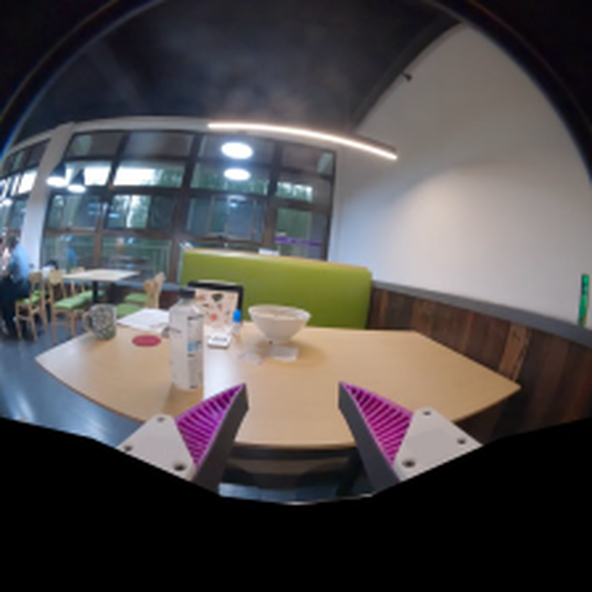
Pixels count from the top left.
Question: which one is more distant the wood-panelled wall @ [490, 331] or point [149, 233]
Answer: Point [149, 233]

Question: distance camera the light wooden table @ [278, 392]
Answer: 44 centimetres

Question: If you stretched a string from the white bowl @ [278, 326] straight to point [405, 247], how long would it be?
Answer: 107 centimetres

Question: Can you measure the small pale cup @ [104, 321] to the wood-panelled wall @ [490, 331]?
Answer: 128 centimetres

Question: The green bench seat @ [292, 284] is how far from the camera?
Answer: 149 centimetres

